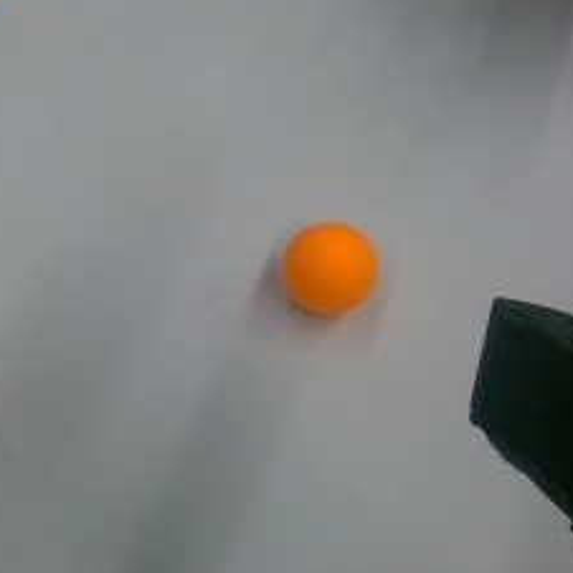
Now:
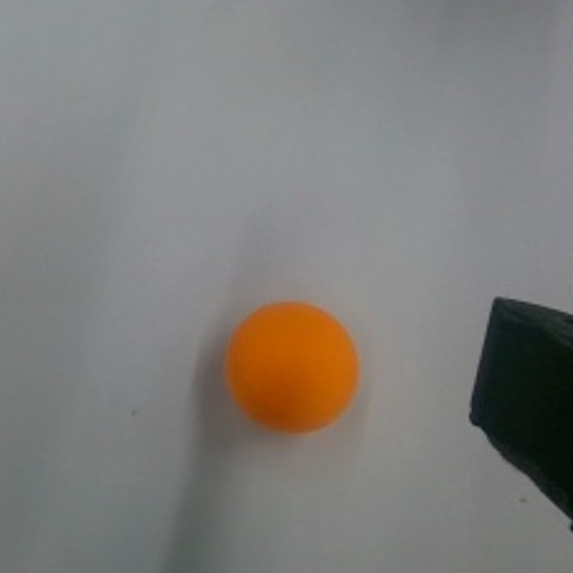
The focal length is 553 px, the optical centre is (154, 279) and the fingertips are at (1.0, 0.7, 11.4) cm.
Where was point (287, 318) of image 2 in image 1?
[329, 233]
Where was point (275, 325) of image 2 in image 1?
[319, 238]
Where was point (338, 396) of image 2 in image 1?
[361, 289]
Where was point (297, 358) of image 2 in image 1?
[333, 262]
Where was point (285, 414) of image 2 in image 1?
[320, 302]
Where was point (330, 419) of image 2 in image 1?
[354, 305]
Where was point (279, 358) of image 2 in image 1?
[321, 255]
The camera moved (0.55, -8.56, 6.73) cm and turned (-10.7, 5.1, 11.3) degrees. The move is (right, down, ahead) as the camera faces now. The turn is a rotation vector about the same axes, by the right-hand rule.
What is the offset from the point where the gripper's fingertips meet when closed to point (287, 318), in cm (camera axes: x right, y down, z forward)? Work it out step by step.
Match in image 1: (329, 233)
Lens distortion: small
Corrected for the turn = (329, 233) rotated by (10.7, -5.1, -11.3) degrees = (259, 99)
Shift in y = 99 - 318 = -219 px
Pixels from centre = 99 - 279 = -180 px
Depth = (focal length · move down - pixels from centre · move ahead) / shift = (553 · (-8.56) - (-180) · 6.73) / (-219) = (-4733.68 - (-1211.4)) / (-219) = -3522.28 / (-219) = 16.1 cm
Right of the camera = (x - centre x) · depth / focal length = (287 - 154) · 16.1 / 553 = 3.9 cm
Down from the camera = (y - centre y) · depth / focal length = (318 - 279) · 16.1 / 553 = 1.1 cm
From the fingertips = (right, down, depth) - fingertips = (3.9, 1.1, 16.1) - (1.0, 0.7, 11.4) = (2.9, 0.4, 4.7) cm
Would the fingertips close on that exact spot? no
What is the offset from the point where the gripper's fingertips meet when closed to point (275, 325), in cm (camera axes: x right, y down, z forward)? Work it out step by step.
Match in image 1: (319, 238)
Lens distortion: small
Corrected for the turn = (319, 238) rotated by (10.7, -5.1, -11.3) degrees = (250, 106)
Shift in y = 106 - 325 = -219 px
Pixels from centre = 106 - 279 = -173 px
Depth = (focal length · move down - pixels from centre · move ahead) / shift = (553 · (-8.56) - (-173) · 6.73) / (-219) = (-4733.68 - (-1164.29)) / (-219) = -3569.39 / (-219) = 16.3 cm
Right of the camera = (x - centre x) · depth / focal length = (275 - 154) · 16.3 / 553 = 3.6 cm
Down from the camera = (y - centre y) · depth / focal length = (325 - 279) · 16.3 / 553 = 1.4 cm
From the fingertips = (right, down, depth) - fingertips = (3.6, 1.4, 16.3) - (1.0, 0.7, 11.4) = (2.6, 0.7, 4.9) cm
Would the fingertips close on that exact spot? no
